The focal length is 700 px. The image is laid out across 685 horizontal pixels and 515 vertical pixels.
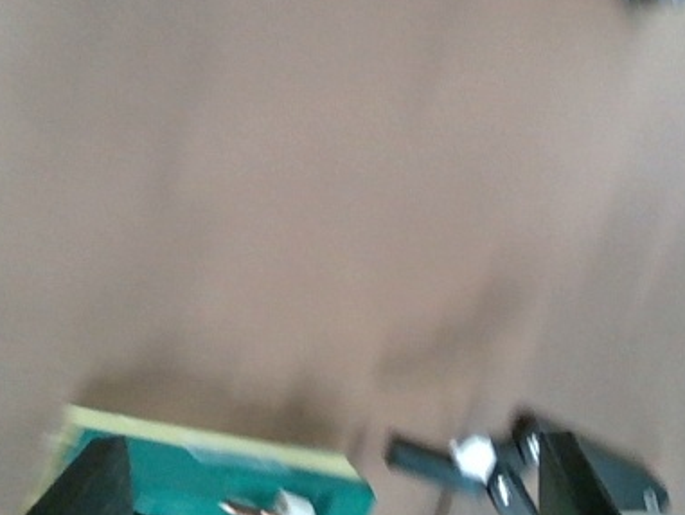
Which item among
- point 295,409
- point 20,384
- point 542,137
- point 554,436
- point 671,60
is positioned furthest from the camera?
point 671,60

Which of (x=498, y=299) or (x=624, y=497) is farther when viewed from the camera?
(x=498, y=299)

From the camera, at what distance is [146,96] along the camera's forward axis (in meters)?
0.233

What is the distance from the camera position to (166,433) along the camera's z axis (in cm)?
26.1

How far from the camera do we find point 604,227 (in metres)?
0.349

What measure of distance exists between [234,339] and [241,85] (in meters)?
0.096

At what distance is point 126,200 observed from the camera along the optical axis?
0.240 meters

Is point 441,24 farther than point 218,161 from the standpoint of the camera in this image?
Yes

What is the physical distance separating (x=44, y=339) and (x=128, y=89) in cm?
8.8

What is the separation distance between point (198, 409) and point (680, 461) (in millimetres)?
317

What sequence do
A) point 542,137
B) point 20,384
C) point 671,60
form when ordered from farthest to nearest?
point 671,60 > point 542,137 > point 20,384

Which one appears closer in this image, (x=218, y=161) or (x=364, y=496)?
(x=218, y=161)

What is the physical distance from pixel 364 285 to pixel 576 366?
143mm

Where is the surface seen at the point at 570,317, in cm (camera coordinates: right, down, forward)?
(11.7, 3.1, 35.5)

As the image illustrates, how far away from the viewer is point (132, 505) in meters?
0.159

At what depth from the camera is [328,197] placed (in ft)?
0.899

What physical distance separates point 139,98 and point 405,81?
0.341 ft

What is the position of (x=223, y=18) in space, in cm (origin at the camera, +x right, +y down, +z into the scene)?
(-4.1, -8.3, 23.7)

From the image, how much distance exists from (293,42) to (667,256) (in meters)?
0.249

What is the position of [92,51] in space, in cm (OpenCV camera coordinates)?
(-8.0, -6.6, 22.1)

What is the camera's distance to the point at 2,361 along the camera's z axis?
237 mm

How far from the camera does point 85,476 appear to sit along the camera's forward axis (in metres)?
0.136

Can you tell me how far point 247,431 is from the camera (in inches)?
11.30
